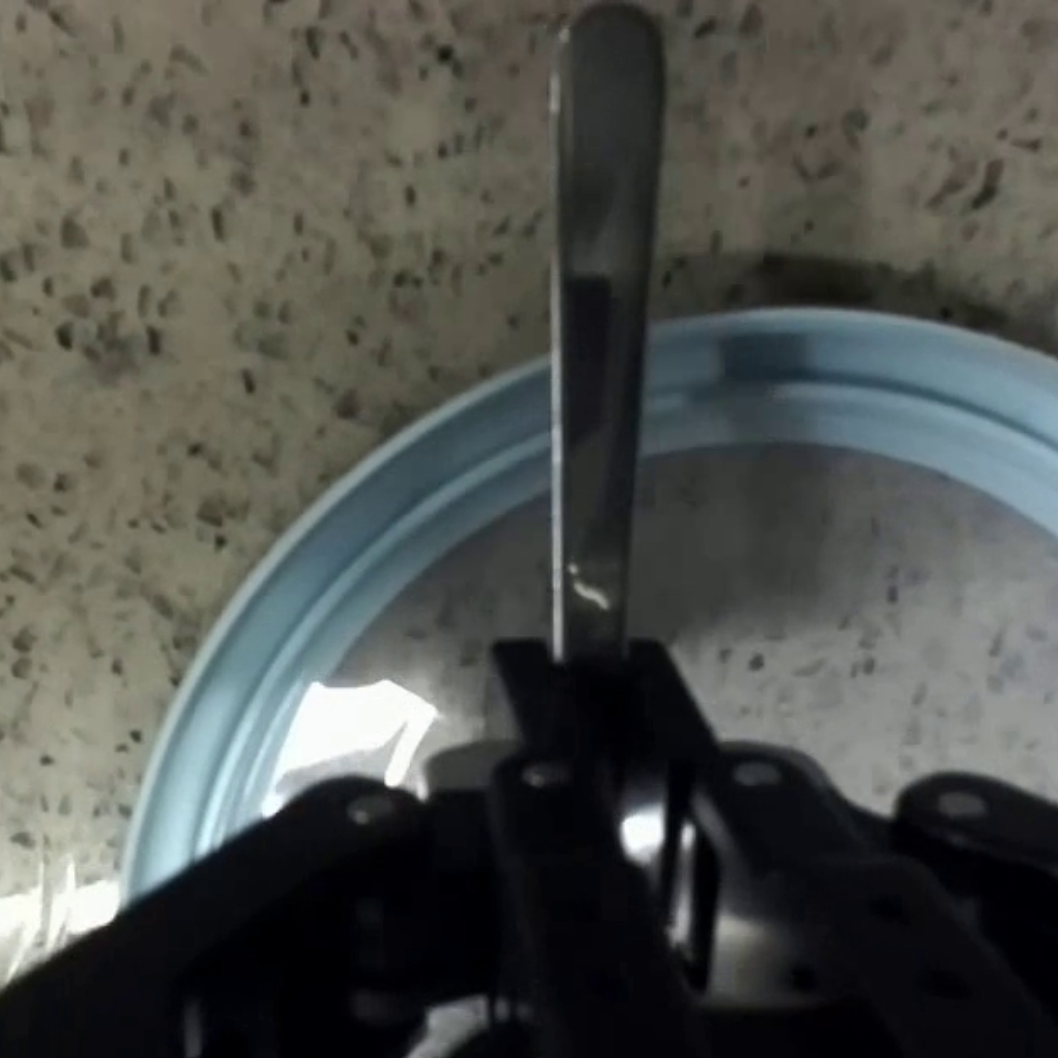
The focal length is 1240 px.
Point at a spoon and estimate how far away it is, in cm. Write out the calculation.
Position in the image: (606, 307)
Edges: (554, 330), (645, 330)
Apparent size = 645 - 554 = 91 px
Actual size ≈ 1.1 cm
Depth = focal length * actual size / apparent size = 1240 * 1.1 / 91 = 15.0 cm
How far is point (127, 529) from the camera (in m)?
0.179
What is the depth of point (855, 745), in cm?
19.0
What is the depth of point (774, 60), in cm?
17.0
